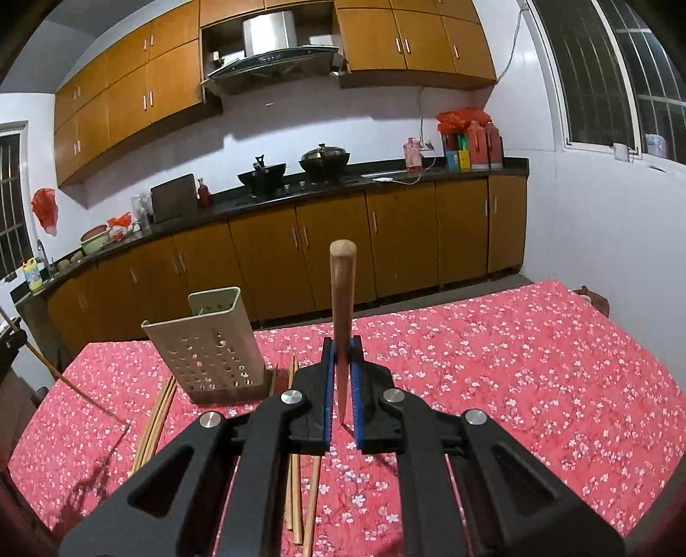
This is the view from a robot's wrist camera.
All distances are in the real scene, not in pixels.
As the crow flies, the spot at pixel 232,122 to the spot at pixel 232,118 is 0.03 m.
Of the beige perforated plastic utensil holder @ 210,343 and the darker brown wooden chopstick @ 342,309, the more distant from the viewpoint is the beige perforated plastic utensil holder.
The camera sees the spot at pixel 232,118 at a depth of 1.56 m.
